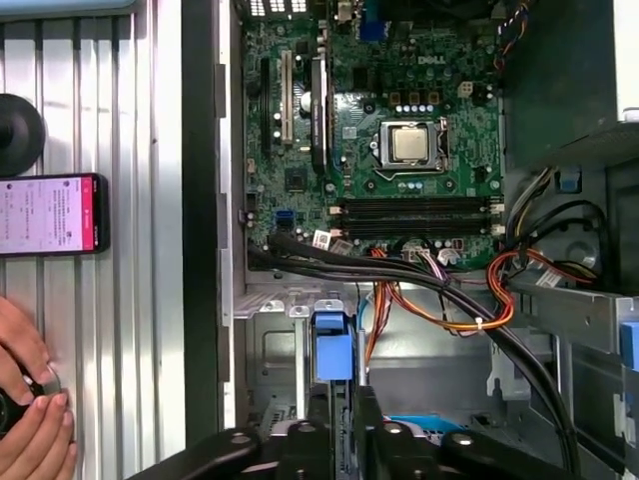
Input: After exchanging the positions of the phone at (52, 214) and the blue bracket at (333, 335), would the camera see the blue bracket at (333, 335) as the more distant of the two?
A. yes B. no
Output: A
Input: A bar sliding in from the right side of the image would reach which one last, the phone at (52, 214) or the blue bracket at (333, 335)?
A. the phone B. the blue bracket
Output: A
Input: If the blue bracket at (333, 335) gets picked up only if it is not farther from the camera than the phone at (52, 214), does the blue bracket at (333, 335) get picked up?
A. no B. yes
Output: B
